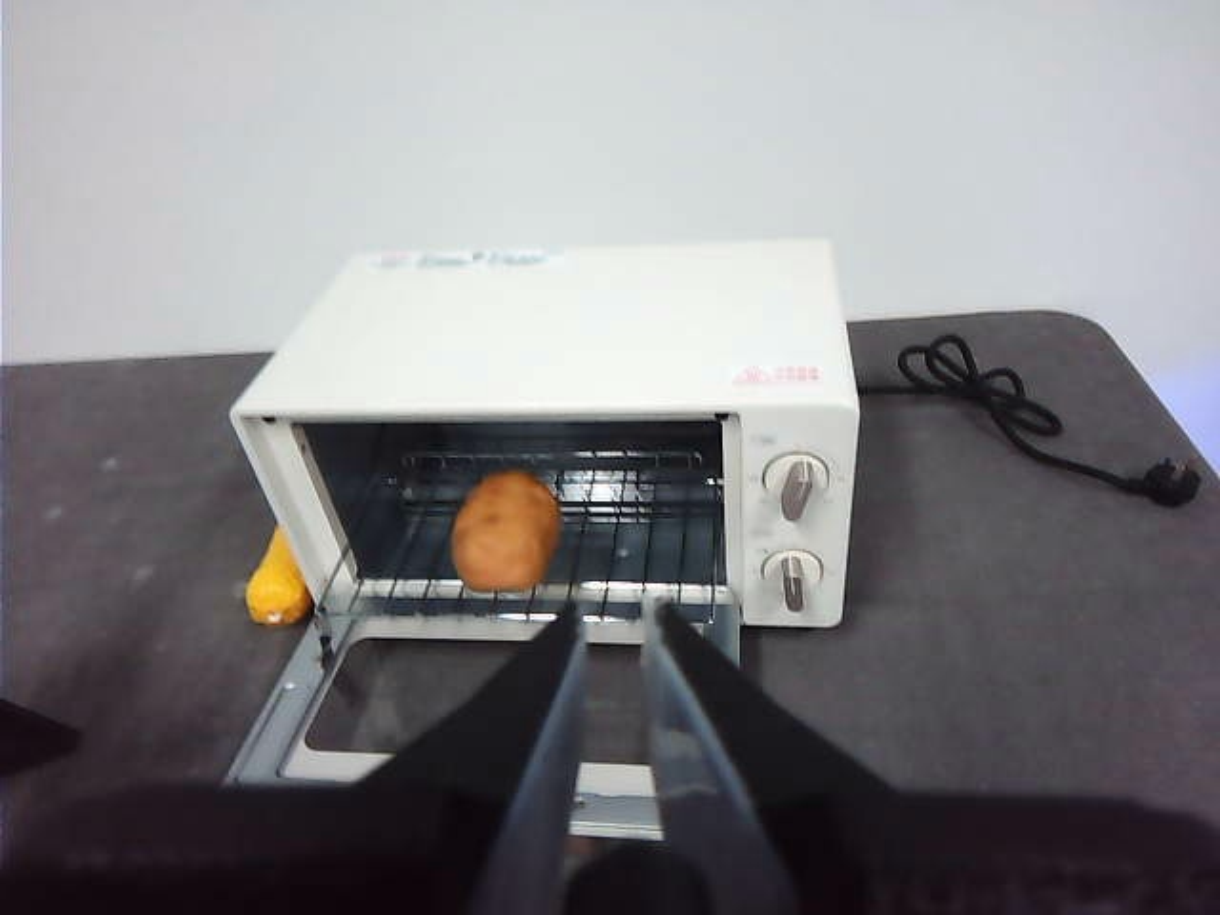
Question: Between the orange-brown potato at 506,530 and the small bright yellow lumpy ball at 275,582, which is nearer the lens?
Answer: orange-brown potato

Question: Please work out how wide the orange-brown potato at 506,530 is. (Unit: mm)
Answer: 64

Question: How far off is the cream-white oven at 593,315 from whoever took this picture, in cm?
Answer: 55.7

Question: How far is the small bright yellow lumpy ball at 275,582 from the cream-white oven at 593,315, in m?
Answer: 0.303

